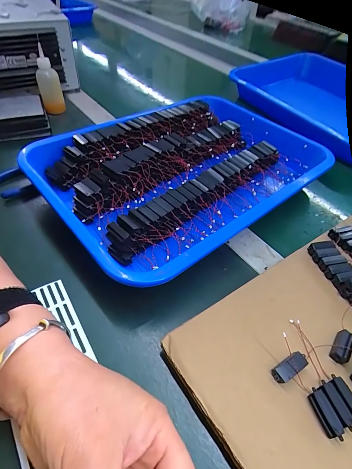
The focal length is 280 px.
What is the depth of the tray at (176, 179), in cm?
37.8
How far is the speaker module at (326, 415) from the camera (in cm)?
19.5
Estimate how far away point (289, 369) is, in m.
0.212
